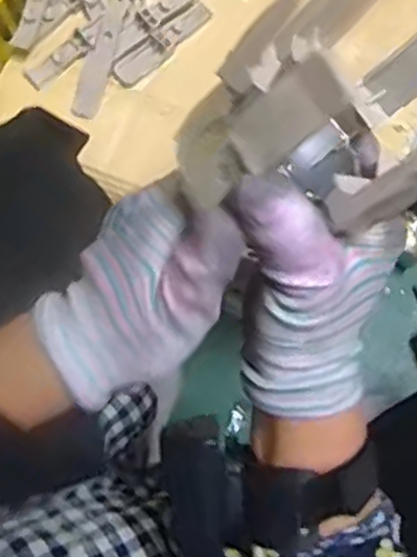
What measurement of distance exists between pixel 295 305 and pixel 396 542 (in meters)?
0.139

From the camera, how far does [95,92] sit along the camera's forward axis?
0.597 metres

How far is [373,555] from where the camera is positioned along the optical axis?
1.074ft

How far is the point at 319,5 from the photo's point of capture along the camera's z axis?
27.5 cm

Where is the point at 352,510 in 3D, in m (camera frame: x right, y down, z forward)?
(0.065, 0.102, 0.325)

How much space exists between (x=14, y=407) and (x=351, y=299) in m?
0.157

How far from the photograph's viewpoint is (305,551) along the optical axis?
1.070 ft

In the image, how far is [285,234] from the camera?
0.260m

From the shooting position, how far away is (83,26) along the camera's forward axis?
0.600 metres

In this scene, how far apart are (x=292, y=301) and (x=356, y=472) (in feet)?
0.321

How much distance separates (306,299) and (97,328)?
95mm

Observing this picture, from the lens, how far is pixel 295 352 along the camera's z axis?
30.5 cm

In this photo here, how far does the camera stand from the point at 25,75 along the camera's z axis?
60.1 centimetres

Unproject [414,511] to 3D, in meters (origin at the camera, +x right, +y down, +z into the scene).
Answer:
(0.133, 0.149, 0.465)

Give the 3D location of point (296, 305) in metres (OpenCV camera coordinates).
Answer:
(0.035, 0.010, 0.282)

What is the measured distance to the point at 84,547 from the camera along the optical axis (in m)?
0.437

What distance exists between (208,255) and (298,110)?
73mm
